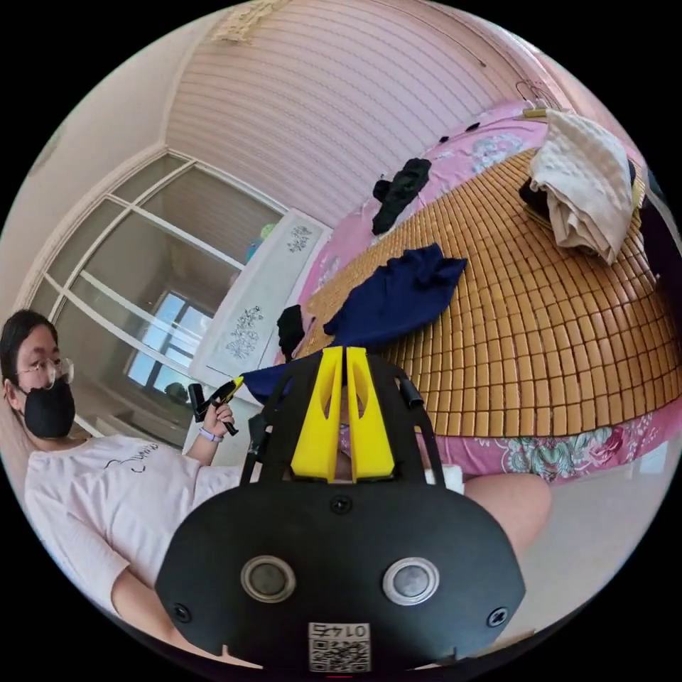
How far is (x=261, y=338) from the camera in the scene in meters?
1.25

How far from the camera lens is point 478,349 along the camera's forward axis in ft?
0.91

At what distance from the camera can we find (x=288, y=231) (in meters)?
1.53

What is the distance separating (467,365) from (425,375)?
0.08m

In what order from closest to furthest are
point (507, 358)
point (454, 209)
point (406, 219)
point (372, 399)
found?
point (372, 399)
point (507, 358)
point (454, 209)
point (406, 219)

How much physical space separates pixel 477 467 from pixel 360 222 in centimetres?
137.1

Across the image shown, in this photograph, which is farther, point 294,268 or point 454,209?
point 294,268

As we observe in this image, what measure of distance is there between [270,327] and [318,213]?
1.22 m

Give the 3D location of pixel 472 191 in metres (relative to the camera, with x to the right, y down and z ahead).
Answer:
(0.400, -0.468, 0.410)

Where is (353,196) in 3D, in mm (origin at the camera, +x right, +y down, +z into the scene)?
(122, -1283, 1419)

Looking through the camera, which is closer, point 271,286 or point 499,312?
point 499,312

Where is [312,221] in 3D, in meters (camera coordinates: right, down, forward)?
(-0.249, -1.200, 1.680)

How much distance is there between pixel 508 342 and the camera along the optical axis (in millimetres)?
236

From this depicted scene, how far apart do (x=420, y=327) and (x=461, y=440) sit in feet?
0.78

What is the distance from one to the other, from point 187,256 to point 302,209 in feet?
3.68

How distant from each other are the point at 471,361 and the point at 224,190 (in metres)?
2.36

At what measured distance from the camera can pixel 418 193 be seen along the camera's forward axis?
0.68 m

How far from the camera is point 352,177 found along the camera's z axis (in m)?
1.26

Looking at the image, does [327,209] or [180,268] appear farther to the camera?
[327,209]

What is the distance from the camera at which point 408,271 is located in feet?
1.70

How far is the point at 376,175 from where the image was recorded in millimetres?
1201

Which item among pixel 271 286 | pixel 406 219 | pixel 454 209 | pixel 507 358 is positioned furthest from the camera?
pixel 271 286

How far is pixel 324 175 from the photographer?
128.9 cm
